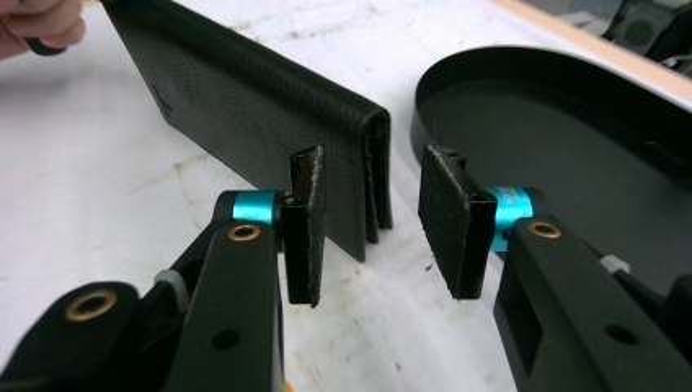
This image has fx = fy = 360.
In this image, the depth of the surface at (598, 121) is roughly 10.0 inches.
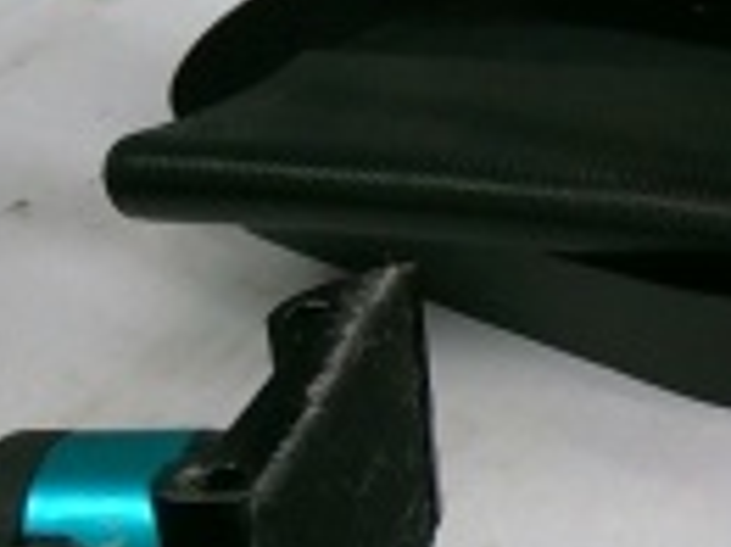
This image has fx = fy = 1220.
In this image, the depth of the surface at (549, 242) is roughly 9.7 inches.
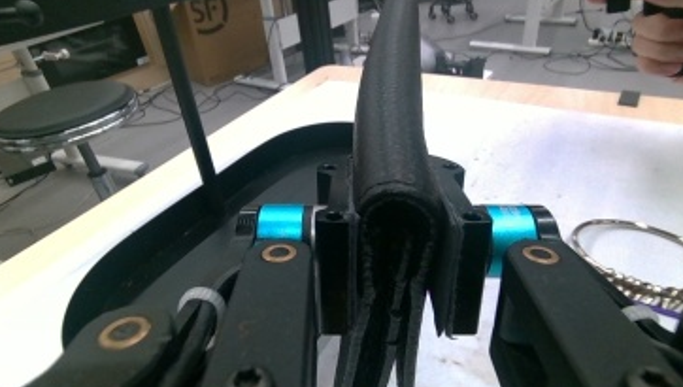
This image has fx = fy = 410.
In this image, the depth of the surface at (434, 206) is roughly 3.4 inches.
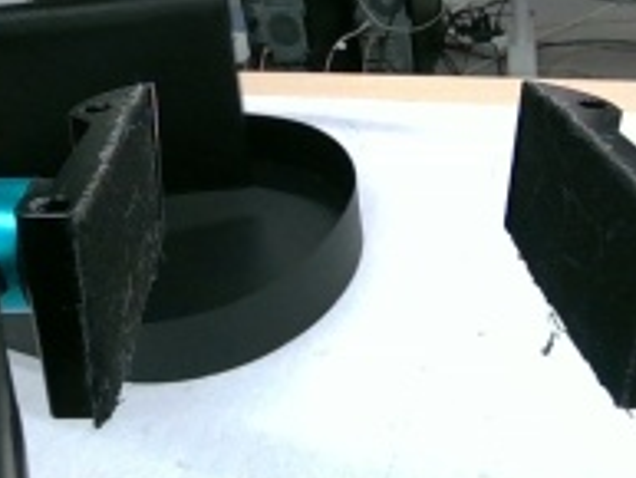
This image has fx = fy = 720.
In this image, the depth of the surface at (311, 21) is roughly 66.3 inches.
